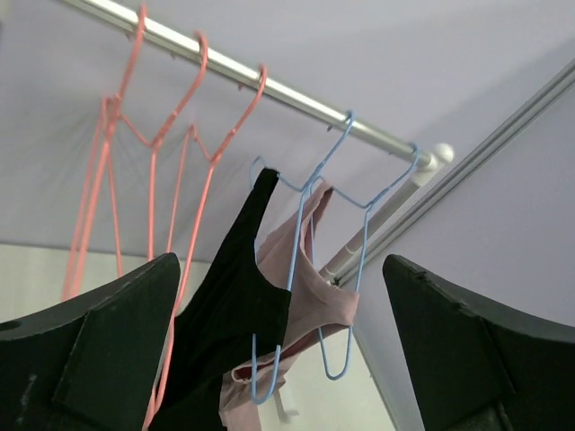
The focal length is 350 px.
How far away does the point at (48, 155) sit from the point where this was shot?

approx. 494 millimeters

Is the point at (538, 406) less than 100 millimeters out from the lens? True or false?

true

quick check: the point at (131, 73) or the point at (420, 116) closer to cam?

the point at (131, 73)

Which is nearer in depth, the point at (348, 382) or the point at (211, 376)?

the point at (211, 376)

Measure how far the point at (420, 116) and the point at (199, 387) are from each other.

approx. 604 millimeters

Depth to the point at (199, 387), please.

approx. 492 millimeters

